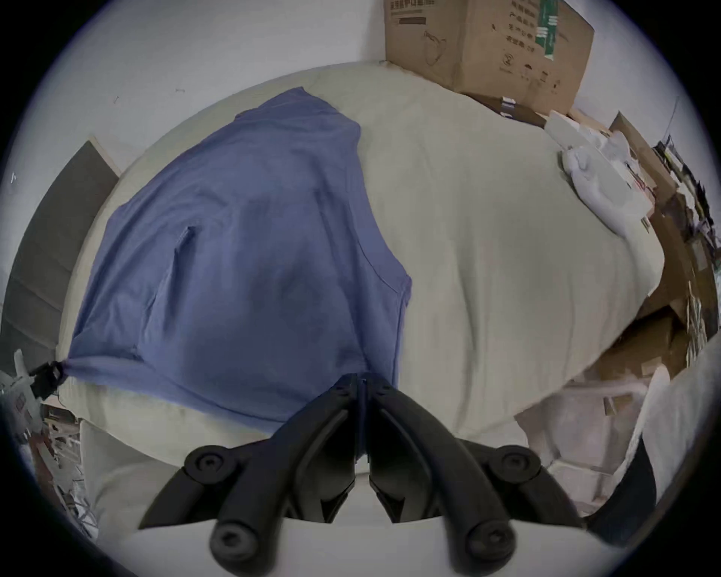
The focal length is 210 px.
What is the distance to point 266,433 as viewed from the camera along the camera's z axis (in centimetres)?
14.0

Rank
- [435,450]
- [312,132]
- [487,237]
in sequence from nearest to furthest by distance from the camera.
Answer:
[435,450] → [487,237] → [312,132]

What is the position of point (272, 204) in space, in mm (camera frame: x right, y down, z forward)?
(-92, -89, 202)

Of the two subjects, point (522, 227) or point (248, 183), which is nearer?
point (522, 227)

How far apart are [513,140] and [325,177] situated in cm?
33.2

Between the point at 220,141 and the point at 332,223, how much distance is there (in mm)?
247

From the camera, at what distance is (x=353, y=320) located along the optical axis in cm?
15.9

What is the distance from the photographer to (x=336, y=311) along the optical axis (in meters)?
0.163

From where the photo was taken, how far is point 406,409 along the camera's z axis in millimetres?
71

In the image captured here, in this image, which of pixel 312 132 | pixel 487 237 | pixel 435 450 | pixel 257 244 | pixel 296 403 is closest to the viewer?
pixel 435 450

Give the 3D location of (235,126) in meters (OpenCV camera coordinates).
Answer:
(-0.192, -0.251, 0.228)

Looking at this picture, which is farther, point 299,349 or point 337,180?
point 337,180

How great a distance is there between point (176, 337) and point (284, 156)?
24.0 cm

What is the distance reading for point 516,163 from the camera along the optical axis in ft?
0.696

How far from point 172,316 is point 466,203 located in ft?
1.094

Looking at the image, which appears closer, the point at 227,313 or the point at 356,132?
the point at 227,313

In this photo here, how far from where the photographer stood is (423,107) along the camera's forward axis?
0.919 ft

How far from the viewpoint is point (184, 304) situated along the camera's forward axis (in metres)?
0.179

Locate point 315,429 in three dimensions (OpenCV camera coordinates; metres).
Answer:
(-0.015, 0.047, 0.061)

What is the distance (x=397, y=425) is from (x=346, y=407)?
23 millimetres

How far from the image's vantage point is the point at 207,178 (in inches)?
8.40

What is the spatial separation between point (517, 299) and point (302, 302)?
7.04 inches

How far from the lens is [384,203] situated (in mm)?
189
